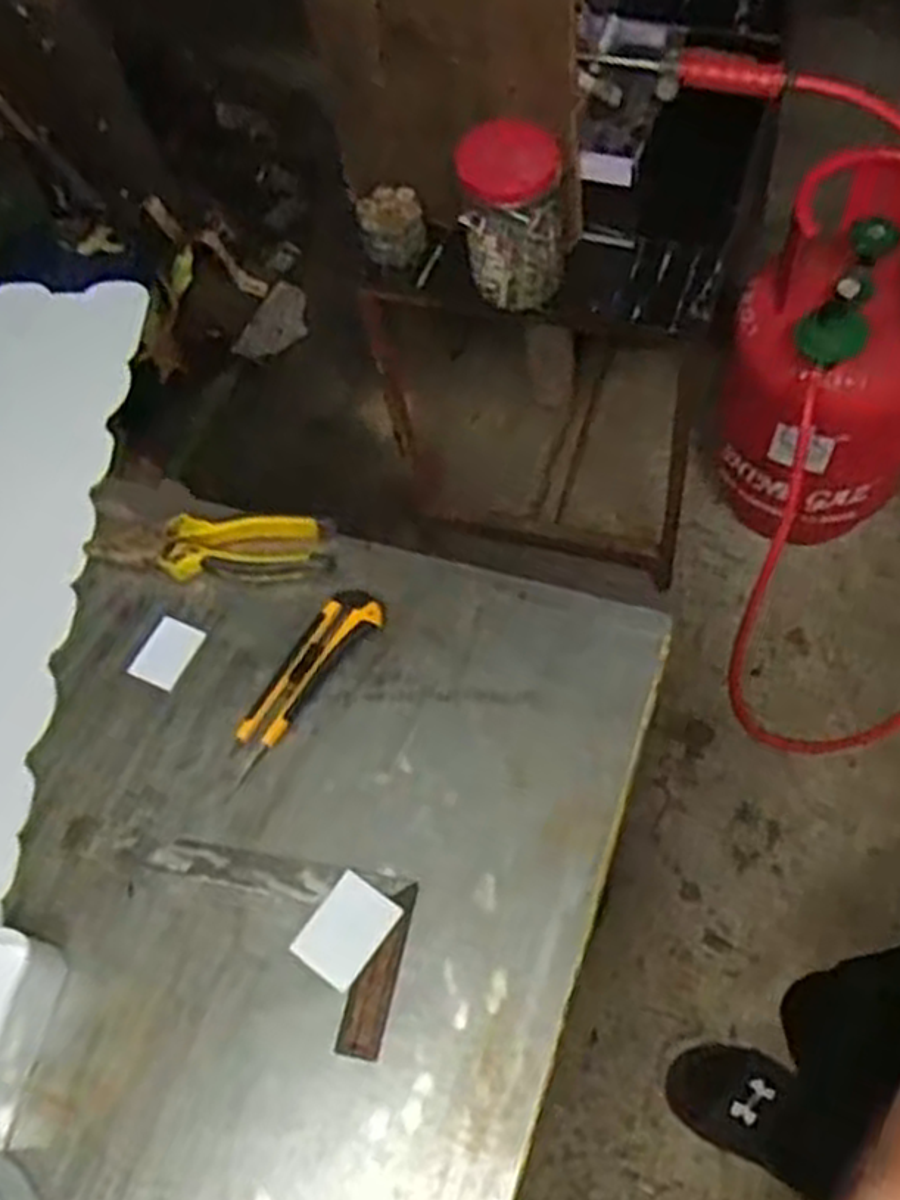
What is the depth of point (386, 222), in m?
1.168
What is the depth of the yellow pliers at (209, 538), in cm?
83.0
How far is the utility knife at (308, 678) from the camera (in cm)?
77.3
